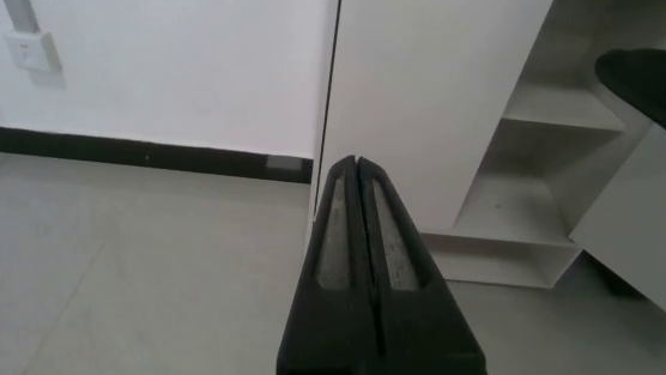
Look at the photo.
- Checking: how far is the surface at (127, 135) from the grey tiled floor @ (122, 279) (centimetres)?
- The distance is about 36.9 cm.
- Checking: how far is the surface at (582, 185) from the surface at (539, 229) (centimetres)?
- The distance is about 11.5 cm.
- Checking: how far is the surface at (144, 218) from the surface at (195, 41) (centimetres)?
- The distance is about 39.8 cm.
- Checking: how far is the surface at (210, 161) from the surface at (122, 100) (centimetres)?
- The distance is about 23.7 cm.
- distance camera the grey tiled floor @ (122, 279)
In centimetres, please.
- Roughly 74.4 cm.
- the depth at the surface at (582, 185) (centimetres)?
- About 75.4 cm from the camera.
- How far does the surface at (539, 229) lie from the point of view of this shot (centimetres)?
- Roughly 78.1 cm from the viewpoint.
